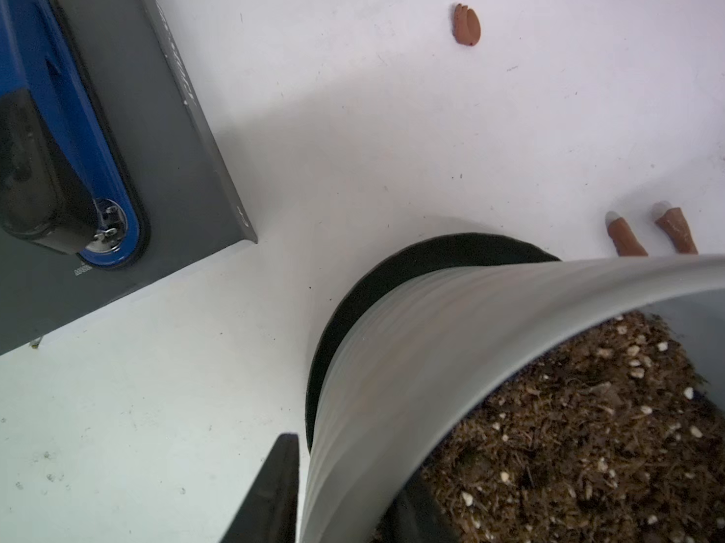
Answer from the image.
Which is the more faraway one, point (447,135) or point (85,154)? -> point (447,135)
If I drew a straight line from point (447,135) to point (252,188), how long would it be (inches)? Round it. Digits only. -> 6
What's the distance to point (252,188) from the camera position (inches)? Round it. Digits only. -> 9
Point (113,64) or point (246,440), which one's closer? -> point (113,64)
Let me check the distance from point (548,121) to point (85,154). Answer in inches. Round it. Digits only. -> 12
